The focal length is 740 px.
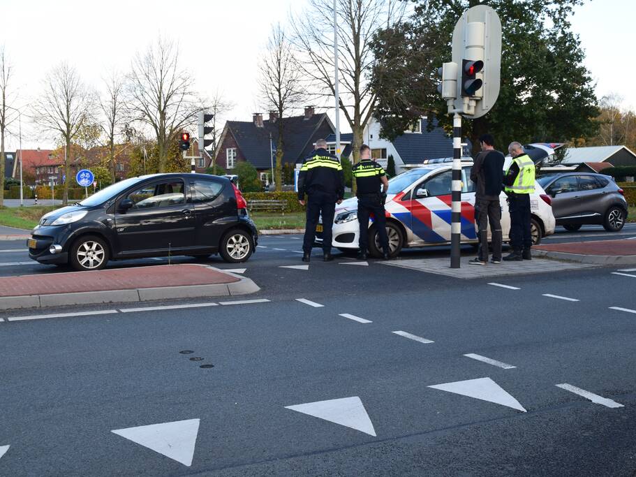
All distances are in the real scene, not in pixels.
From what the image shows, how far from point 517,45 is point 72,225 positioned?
29800 millimetres

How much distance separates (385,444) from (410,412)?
1.92 ft

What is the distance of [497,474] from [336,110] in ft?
103

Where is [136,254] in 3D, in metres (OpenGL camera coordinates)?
(-2.89, -0.26, -11.75)

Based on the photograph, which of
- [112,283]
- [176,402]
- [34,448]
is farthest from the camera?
[112,283]

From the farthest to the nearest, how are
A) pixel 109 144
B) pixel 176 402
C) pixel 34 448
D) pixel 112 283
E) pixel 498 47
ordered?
pixel 109 144, pixel 498 47, pixel 112 283, pixel 176 402, pixel 34 448

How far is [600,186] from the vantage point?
69.0 ft

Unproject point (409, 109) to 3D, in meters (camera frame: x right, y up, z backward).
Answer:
(4.35, 6.11, -34.94)

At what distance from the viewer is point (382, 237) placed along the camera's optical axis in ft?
41.5

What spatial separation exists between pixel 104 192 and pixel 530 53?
92.8 ft

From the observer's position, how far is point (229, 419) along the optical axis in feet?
14.6

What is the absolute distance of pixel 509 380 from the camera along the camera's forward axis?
5.33 metres

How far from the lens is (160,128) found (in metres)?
43.8

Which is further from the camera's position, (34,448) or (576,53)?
(576,53)

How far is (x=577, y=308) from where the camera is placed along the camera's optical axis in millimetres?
8291

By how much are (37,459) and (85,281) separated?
5500 millimetres

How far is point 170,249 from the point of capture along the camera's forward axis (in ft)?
39.4

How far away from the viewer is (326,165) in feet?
40.5

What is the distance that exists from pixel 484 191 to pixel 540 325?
4764mm

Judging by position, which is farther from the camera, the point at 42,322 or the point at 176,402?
the point at 42,322

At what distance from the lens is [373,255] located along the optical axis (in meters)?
13.1

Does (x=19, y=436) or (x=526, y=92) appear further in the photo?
(x=526, y=92)

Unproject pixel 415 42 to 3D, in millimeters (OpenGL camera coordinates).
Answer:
(4546, 9091, -34185)
